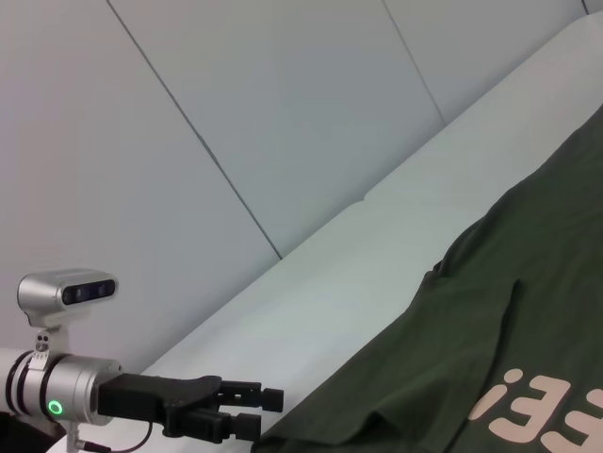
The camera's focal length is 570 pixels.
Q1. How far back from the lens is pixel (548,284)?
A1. around 0.468 meters

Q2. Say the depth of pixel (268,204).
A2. around 0.907 meters

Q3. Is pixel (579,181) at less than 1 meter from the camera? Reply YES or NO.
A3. YES

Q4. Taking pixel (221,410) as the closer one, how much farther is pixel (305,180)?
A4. around 0.358 meters

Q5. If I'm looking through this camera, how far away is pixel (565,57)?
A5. around 0.959 meters

